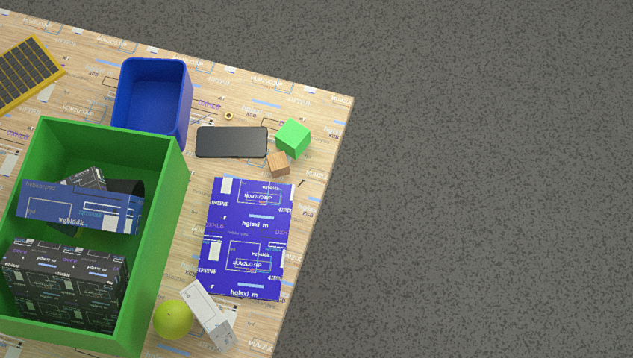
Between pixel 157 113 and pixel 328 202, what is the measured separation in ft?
2.395

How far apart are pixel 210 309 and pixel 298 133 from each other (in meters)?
0.430

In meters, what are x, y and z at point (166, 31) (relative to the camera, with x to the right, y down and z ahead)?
(-0.483, -0.473, 2.469)

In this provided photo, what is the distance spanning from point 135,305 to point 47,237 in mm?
296

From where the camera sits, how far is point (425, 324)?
206.7 centimetres

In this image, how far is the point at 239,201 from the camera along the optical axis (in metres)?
1.525

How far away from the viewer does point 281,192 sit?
1.531 meters

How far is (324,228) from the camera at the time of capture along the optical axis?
2.185 metres

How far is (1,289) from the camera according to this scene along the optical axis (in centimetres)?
138.3

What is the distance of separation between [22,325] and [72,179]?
27.6cm

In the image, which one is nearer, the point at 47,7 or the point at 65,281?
the point at 65,281

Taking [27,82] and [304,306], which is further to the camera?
[304,306]

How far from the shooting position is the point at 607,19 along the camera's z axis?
2454 millimetres

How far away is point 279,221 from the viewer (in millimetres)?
1506

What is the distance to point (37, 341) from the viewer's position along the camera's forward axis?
1.433 m

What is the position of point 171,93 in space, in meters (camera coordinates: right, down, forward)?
(-0.310, -0.182, 1.641)

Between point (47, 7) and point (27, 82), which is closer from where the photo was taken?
point (27, 82)
